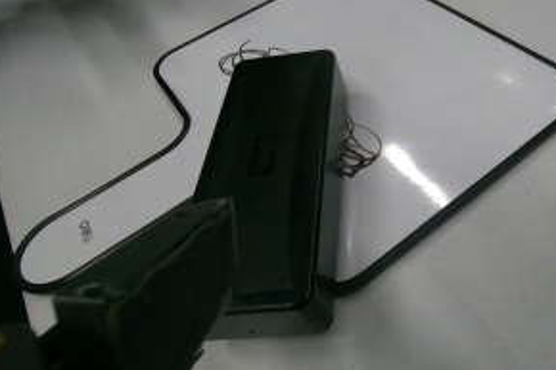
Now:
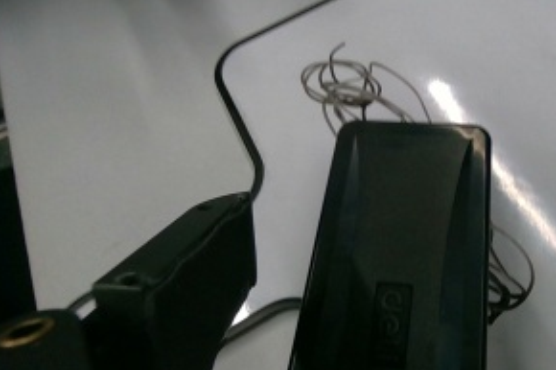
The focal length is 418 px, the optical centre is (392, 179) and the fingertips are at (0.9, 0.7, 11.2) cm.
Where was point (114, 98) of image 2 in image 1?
[72, 100]
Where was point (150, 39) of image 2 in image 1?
[102, 60]
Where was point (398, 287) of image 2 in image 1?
[270, 137]
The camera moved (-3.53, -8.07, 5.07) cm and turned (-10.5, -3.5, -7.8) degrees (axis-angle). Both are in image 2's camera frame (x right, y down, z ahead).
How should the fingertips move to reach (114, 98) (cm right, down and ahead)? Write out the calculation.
Same point in image 1: (72, 100)
Lens distortion: small
Corrected for the turn = (72, 100) rotated by (10.5, 3.5, 7.8) degrees = (112, -20)
Parallax in y = -20 − 98 = -118 px
Pixels from centre = -20 − 179 = -199 px
Depth = (focal length × move down − pixels from centre × move ahead) / parallax = (418 × (-8.07) − (-199) × 5.07) / (-118) = (-3373.26 − (-1008.93)) / (-118) = -2364.33 / (-118) = 20.0 cm
Right of the camera = (x − centre x) × depth / focal length = (114 − 392) × 20.0 / 418 = -13.3 cm
Down from the camera = (y − centre y) × depth / focal length = (98 − 179) × 20.0 / 418 = -3.9 cm
From the fingertips = (right, down, depth) − fingertips = (-13.3, -3.9, 20.0) − (0.9, 0.7, 11.2) = (-14.2, -4.6, 8.8) cm
If I closed now, would that point be between the fingertips? no
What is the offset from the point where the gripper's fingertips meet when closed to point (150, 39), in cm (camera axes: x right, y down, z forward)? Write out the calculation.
Same point in image 1: (102, 60)
Lens distortion: small
Corrected for the turn = (102, 60) rotated by (10.5, 3.5, 7.8) degrees = (142, -61)
Parallax in y = -61 − 39 = -100 px
Pixels from centre = -61 − 179 = -240 px
Depth = (focal length × move down − pixels from centre × move ahead) / parallax = (418 × (-8.07) − (-240) × 5.07) / (-100) = (-3373.26 − (-1216.8)) / (-100) = -2156.46 / (-100) = 21.6 cm
Right of the camera ≈ -12.7 cm
Down from the camera ≈ -7.3 cm
From the fingertips = (right, down, depth) − fingertips = (-12.7, -7.3, 21.6) − (0.9, 0.7, 11.2) = (-13.6, -8.0, 10.4) cm
If I closed now, would that point be between the fingertips? no
